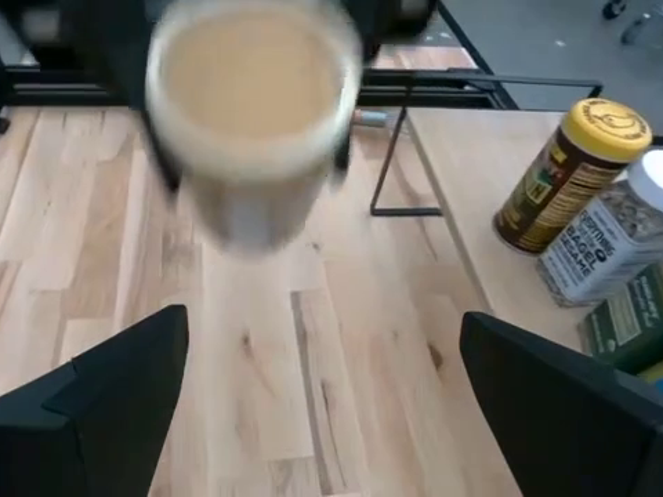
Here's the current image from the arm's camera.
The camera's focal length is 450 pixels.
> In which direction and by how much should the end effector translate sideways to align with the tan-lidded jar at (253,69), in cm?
left 1.9 cm
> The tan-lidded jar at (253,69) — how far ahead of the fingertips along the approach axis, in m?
approx. 0.040 m
